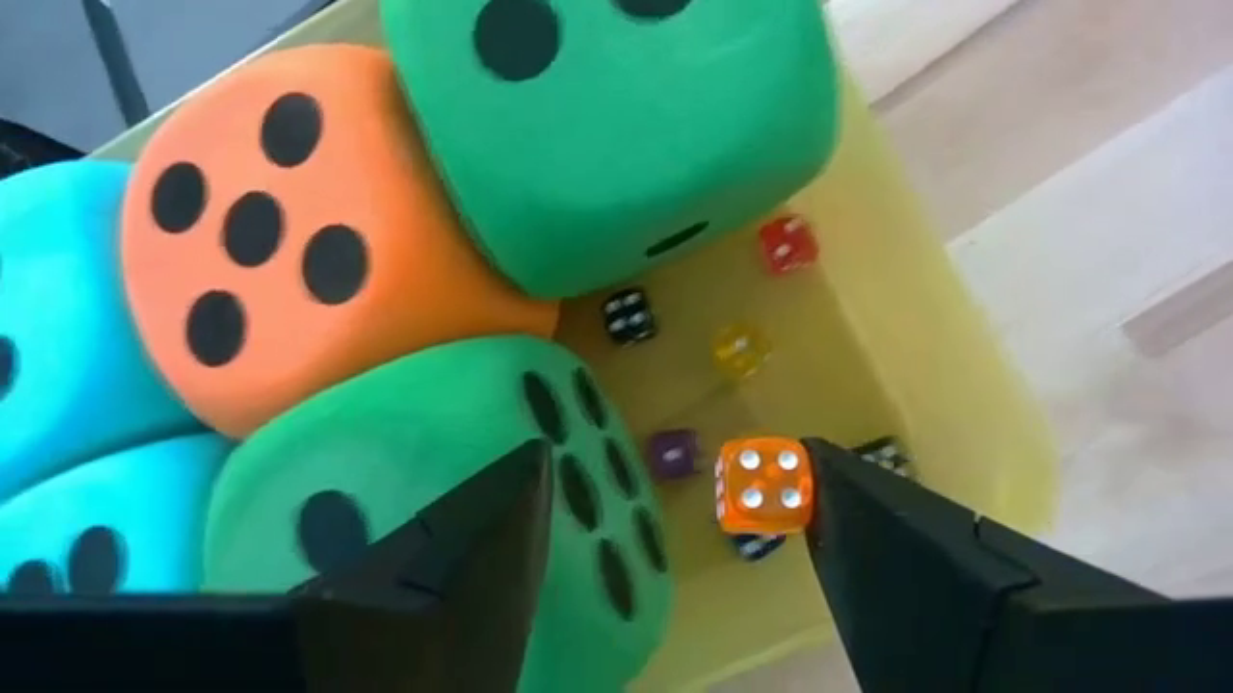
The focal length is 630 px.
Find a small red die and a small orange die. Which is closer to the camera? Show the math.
Small red die: pixel (790, 243), depth ≈ 18.8 cm
Small orange die: pixel (763, 472), depth ≈ 9.4 cm
Depths: 9.4 < 18.8
Closer to the camera: small orange die
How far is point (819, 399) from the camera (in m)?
0.181
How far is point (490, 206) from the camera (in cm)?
12.1
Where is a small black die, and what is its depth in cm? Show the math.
Position in the image: (627, 308)
Edges: (605, 324), (651, 309)
Span in pixels = √((651 − 605)² + (324 − 309)²) = 48 px
True span ≈ 1.5 cm
Depth = focal length × true span / span in pixels = 630 × 1.5 / 48 = 19.7 cm
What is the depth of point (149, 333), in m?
0.140
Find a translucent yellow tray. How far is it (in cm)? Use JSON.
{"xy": [883, 366], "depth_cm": 17.9}
